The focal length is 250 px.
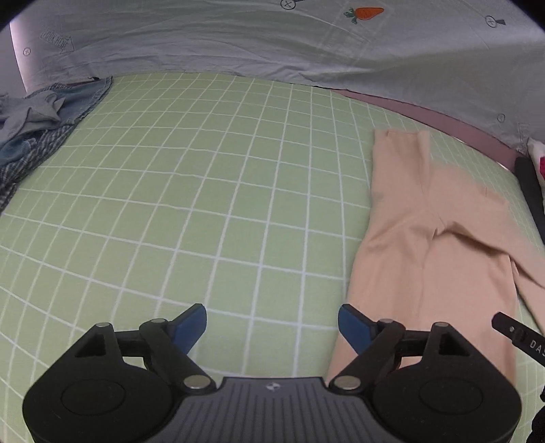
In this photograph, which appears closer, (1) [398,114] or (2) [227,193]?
(2) [227,193]

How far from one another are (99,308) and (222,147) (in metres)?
0.227

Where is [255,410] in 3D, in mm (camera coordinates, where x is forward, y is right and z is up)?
(50, -4, -37)

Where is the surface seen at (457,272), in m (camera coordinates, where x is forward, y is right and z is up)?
(0.235, 0.214, -0.028)

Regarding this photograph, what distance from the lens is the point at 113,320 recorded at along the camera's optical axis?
17.4 cm

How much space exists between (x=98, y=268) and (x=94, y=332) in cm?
15.1

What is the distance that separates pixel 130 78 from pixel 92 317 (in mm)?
518

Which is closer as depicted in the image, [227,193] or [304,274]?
[304,274]

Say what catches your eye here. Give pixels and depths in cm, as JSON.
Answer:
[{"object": "garment", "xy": [426, 239], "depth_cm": 23.5}, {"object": "green checked mat", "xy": [204, 191], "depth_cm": 25.3}]

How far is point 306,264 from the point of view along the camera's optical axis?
224 mm

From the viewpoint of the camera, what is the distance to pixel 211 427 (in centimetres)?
4.3

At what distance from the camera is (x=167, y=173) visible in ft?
0.855

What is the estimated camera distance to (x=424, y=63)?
0.334m

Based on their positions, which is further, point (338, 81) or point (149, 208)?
point (338, 81)

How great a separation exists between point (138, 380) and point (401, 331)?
9.0 cm

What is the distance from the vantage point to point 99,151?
27.2 centimetres

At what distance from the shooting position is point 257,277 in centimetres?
21.1

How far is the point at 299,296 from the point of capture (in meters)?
0.207
